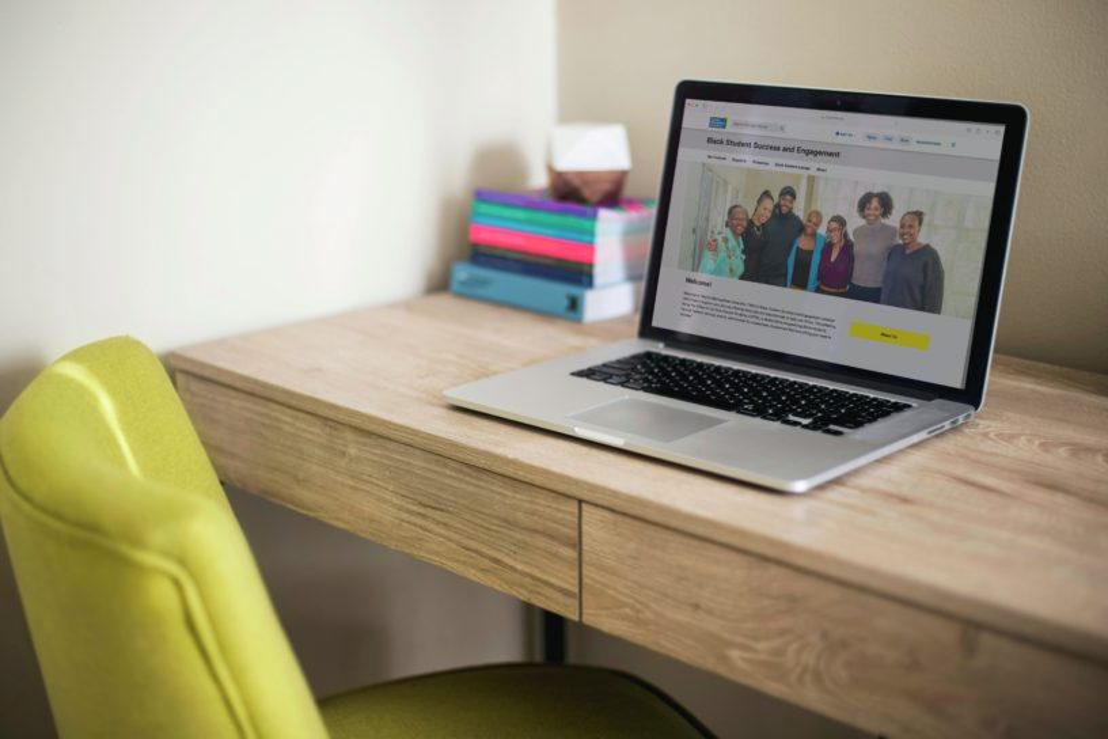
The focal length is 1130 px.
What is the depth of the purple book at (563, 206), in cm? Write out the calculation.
Edge pixels: (472, 199), (653, 212)
True size ~ 23.9 cm
Apparent size = sqrt((653 - 472)**2 + (212 - 199)**2) = 181 px
Distance from the camera = focal length * true size / apparent size = 1130 * 23.9 / 181 = 149.2 cm
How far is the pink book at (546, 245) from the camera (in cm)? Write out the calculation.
Edge pixels: (468, 237), (647, 253)
True size ~ 23.7 cm
Apparent size = sqrt((647 - 468)**2 + (253 - 237)**2) = 180 px
Distance from the camera = focal length * true size / apparent size = 1130 * 23.7 / 180 = 148.8 cm
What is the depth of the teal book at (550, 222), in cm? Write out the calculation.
Edge pixels: (469, 218), (651, 223)
True size ~ 23.9 cm
Apparent size = sqrt((651 - 469)**2 + (223 - 218)**2) = 182 px
Distance from the camera = focal length * true size / apparent size = 1130 * 23.9 / 182 = 148.4 cm
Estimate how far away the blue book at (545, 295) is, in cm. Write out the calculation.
Edge pixels: (449, 282), (638, 305)
True size ~ 24.8 cm
Apparent size = sqrt((638 - 449)**2 + (305 - 282)**2) = 190 px
Distance from the camera = focal length * true size / apparent size = 1130 * 24.8 / 190 = 147.5 cm
